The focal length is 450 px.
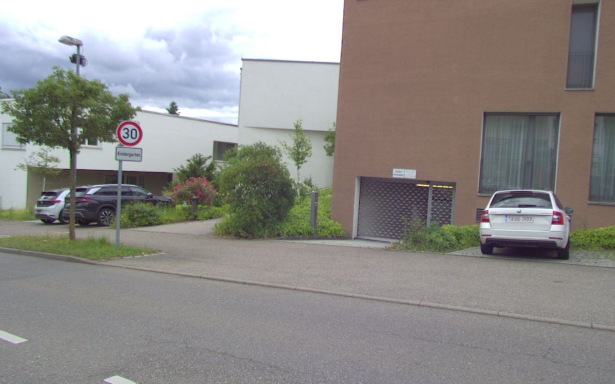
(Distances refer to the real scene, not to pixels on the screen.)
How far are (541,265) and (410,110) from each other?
311 inches

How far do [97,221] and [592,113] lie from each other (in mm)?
17758

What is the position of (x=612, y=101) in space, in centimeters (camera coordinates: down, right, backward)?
(-254, 883, -1286)

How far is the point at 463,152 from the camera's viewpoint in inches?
574

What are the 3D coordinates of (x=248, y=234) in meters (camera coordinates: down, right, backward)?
(1.21, -1.73, -13.36)

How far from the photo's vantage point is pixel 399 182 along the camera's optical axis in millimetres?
16367

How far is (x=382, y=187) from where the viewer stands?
59.0ft

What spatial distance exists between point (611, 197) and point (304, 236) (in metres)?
9.24

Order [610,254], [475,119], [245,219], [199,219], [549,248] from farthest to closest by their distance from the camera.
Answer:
1. [199,219]
2. [475,119]
3. [245,219]
4. [610,254]
5. [549,248]

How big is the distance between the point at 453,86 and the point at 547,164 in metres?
3.77

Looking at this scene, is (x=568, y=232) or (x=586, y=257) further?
(x=586, y=257)

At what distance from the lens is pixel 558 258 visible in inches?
365

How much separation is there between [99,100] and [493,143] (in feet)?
38.8

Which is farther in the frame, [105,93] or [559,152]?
[559,152]

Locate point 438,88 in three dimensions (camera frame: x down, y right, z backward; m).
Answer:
(-3.33, 4.35, -14.83)

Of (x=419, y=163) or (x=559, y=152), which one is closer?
(x=559, y=152)

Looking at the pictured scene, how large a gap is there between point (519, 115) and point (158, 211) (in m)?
14.2

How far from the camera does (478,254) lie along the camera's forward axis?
9905 mm

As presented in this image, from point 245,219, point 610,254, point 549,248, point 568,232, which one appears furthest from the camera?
point 245,219

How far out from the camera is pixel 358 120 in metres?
16.0

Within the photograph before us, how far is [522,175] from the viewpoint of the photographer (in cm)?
1441

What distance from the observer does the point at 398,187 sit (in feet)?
61.9

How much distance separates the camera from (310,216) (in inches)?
623
